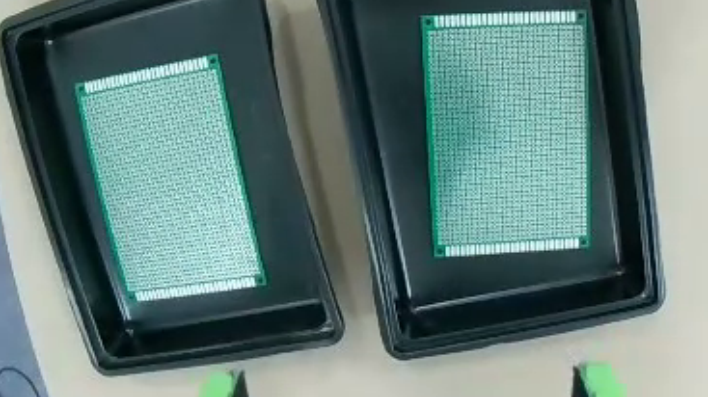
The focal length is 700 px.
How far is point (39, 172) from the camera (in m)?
0.306
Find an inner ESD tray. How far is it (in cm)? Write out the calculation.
Position in the image: (442, 303)
Edge pixels: (353, 160), (642, 109)
Size in the image = sqrt((642 - 353)^2 + (160 - 109)^2) = 293 px
Physical size ≈ 13.4 cm
Distance from the camera = focal length * physical size / size in the image = 700 * 13.4 / 293 = 32.0 cm
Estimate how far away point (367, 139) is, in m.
0.313
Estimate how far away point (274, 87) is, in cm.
29.7
